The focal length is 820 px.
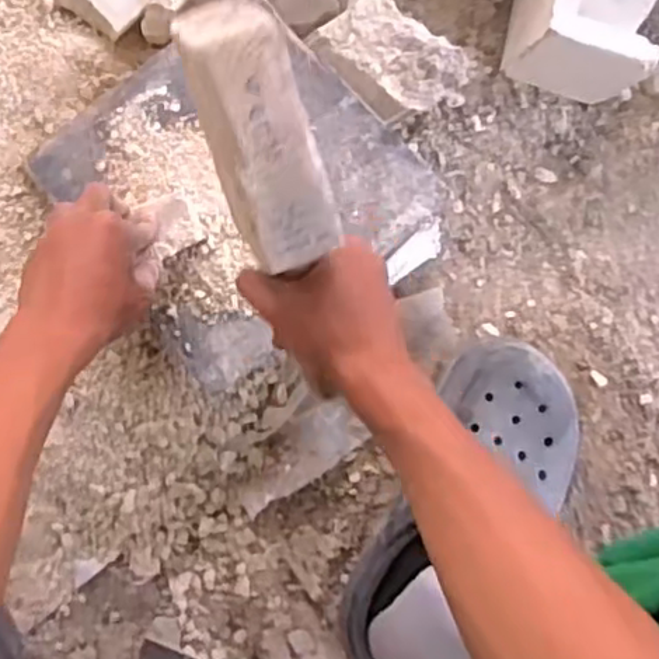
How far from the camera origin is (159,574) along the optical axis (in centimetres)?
66.0

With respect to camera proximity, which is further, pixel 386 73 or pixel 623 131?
pixel 623 131

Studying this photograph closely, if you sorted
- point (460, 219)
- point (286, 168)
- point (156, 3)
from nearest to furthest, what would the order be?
point (286, 168)
point (156, 3)
point (460, 219)

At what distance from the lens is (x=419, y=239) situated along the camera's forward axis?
710 mm

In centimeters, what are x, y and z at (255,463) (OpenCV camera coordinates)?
(-6.1, 10.2, 67.5)

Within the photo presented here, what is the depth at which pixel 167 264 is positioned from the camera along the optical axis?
61.0 cm

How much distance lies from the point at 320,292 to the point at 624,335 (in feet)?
1.20

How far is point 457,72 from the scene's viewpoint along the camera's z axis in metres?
0.66

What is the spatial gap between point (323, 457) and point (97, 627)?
0.22m

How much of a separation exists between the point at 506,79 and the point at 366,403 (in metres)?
0.43

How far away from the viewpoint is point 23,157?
2.028 ft

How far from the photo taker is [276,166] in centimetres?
43.4

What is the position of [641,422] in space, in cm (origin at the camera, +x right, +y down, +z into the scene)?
(24.9, 6.8, 73.8)

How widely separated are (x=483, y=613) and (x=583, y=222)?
1.463ft

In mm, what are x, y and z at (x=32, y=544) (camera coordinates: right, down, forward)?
(-229, 162, 640)

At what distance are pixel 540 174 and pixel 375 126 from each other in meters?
0.19

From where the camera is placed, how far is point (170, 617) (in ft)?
2.18

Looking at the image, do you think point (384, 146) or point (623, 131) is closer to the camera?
point (384, 146)

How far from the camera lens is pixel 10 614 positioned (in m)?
0.62

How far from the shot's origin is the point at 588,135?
77.8 centimetres

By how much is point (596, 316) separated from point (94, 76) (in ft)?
1.57

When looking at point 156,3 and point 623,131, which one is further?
point 623,131

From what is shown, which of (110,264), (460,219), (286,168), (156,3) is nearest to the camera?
(286,168)
